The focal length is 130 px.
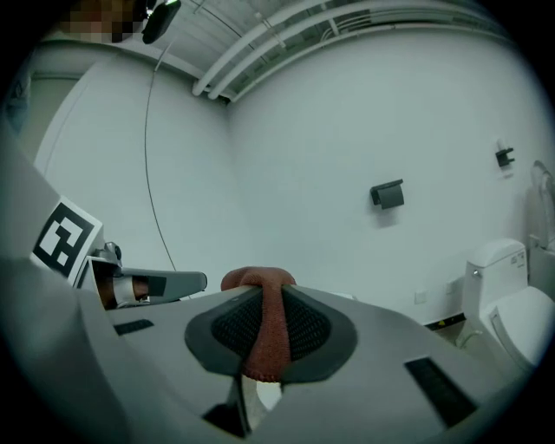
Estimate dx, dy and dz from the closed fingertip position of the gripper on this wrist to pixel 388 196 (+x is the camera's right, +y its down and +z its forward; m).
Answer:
(0.590, -0.180, 0.450)

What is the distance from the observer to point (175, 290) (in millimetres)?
101

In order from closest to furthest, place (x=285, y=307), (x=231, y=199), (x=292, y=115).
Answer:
(x=285, y=307)
(x=292, y=115)
(x=231, y=199)

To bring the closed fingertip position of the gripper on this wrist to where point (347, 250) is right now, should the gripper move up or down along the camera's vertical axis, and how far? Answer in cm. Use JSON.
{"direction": "down", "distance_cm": 13.9}

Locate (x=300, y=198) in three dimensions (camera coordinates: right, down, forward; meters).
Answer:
(0.166, -0.161, 0.919)

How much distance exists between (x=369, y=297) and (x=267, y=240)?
88.3 centimetres

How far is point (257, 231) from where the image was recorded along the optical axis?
1.148 m

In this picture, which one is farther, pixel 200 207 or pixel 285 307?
pixel 200 207

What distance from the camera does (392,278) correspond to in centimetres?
62.3

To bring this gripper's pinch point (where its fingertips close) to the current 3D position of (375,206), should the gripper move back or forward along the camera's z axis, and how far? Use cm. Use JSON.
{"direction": "forward", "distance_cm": 56.5}

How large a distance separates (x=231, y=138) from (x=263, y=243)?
3.841 feet

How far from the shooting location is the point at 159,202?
63.8 centimetres

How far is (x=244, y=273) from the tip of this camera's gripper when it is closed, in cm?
2.5

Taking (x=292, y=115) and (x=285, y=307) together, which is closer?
(x=285, y=307)

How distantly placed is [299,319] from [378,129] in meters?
1.024

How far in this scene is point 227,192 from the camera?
3.663ft

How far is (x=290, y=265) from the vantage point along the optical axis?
1.010 m

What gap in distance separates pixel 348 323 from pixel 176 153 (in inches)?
46.80

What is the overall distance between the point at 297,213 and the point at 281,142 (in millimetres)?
583

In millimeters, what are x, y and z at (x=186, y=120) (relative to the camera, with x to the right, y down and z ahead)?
(-795, -870, 837)

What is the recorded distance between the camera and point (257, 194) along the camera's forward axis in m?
1.116

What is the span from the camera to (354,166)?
0.712 meters

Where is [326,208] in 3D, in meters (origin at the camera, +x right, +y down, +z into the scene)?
(0.325, -0.080, 0.831)

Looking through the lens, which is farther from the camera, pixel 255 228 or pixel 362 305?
pixel 255 228

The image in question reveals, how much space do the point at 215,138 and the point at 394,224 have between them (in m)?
1.614

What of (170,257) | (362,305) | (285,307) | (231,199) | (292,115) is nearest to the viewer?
(362,305)

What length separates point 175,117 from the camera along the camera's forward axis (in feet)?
2.475
